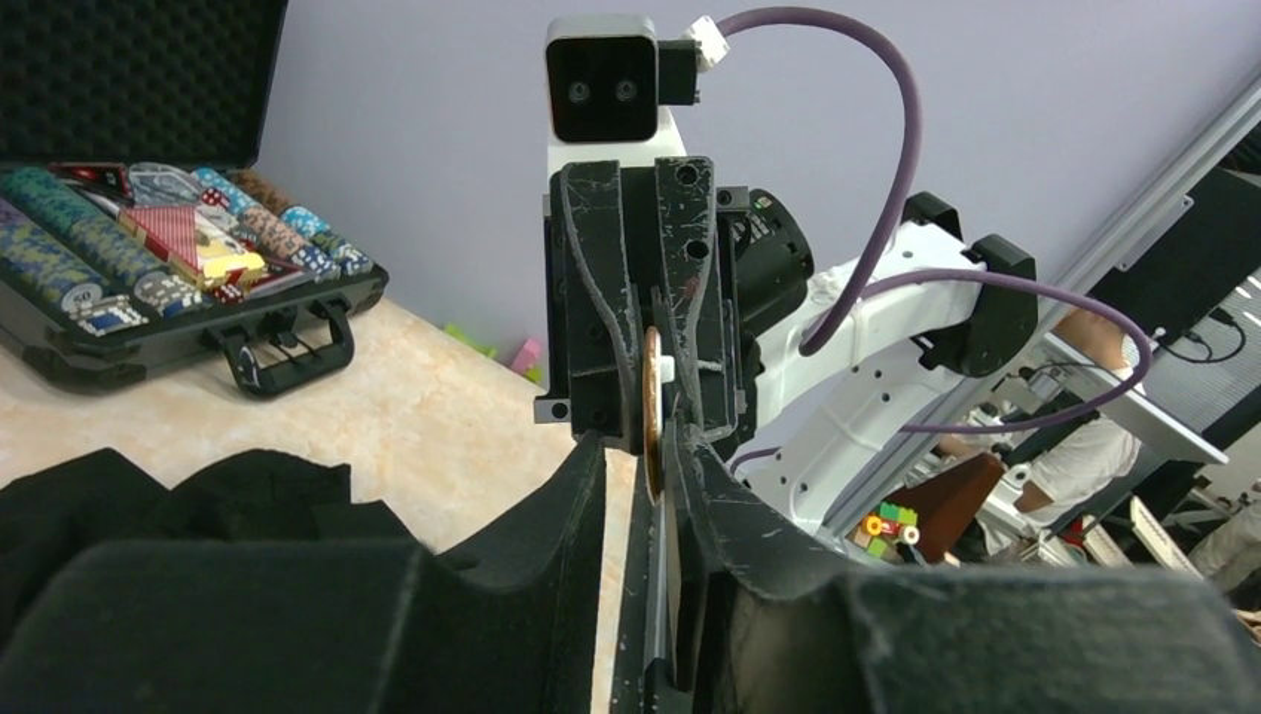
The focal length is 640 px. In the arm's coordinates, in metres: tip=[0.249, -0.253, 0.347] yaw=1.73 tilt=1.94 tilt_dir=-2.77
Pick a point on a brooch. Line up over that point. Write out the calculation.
Brooch: pixel (652, 409)
Going straight down, the gripper lands: below the picture
Error right in the picture ≈ 0.000 m
Error up in the picture ≈ 0.006 m
Picture right, in the arm's axes = (cos(yaw), sin(yaw)) = (cos(1.73), sin(1.73)) = (-0.159, 0.987)
Picture up, in the arm's axes = (-sin(yaw), cos(yaw)) = (-0.987, -0.159)
Move = error right × picture right + error up × picture up = 0.000 × (-0.159, 0.987) + 0.006 × (-0.987, -0.159) = (-0.006, -0.001) m
Goal = tip + move = (0.249, -0.253) + (-0.006, -0.001) = (0.243, -0.254) m
Distance to move = √((-0.006)² + (-0.001)²) = 0.006 m
Lined up before the move (within 0.02 m)? 0.006 < 0.02, so yes
